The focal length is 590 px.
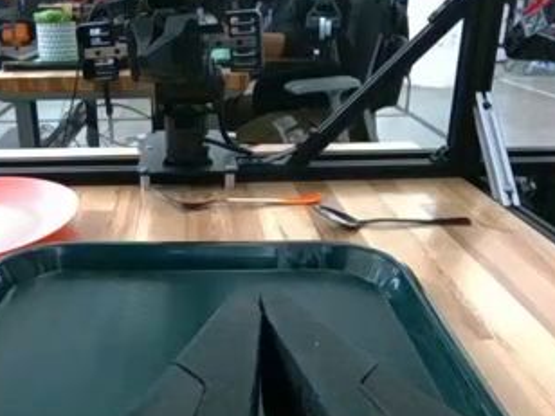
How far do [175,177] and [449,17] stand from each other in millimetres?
389

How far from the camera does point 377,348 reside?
0.425 meters

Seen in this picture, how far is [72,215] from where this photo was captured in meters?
0.593

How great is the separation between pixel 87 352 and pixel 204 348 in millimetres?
361

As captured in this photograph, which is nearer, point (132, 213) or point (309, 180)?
point (132, 213)

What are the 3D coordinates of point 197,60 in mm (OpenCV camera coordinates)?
(-79, -143, 561)

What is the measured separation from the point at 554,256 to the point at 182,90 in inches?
17.22

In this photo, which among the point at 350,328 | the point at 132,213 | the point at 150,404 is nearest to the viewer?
the point at 150,404

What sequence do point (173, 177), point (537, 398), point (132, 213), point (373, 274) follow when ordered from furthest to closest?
point (173, 177), point (132, 213), point (373, 274), point (537, 398)

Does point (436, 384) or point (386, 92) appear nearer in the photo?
point (436, 384)

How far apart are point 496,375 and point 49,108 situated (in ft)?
7.343

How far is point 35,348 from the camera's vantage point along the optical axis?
15.86 inches

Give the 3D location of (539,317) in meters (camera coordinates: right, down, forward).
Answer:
(0.203, 0.086, 0.480)

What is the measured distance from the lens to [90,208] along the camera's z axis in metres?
0.663

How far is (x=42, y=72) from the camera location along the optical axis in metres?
1.720

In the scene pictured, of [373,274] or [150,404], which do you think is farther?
[373,274]

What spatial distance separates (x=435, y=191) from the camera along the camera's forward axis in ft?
2.456

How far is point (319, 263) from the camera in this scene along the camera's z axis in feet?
1.770

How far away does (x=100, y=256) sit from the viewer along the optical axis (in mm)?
518

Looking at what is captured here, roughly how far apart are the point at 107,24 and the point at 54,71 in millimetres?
1328

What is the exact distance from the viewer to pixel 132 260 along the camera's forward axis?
0.523m

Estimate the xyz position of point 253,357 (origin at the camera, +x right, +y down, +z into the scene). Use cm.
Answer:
(-0.3, 1.9, 7.6)

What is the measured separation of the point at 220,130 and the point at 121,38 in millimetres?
229
